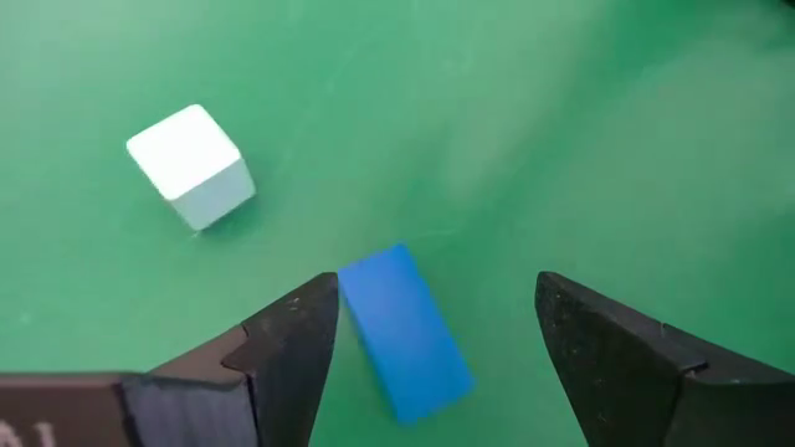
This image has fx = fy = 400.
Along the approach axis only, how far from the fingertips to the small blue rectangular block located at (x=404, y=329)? ~1 inch
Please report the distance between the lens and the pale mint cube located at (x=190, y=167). ~5 inches
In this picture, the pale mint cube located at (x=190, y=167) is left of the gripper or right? Left
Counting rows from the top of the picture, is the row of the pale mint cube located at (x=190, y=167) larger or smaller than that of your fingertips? Smaller
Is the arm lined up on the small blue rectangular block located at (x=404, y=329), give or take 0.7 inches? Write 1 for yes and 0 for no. 0
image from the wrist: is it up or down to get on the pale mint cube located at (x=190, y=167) Up
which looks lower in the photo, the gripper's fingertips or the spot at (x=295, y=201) The gripper's fingertips
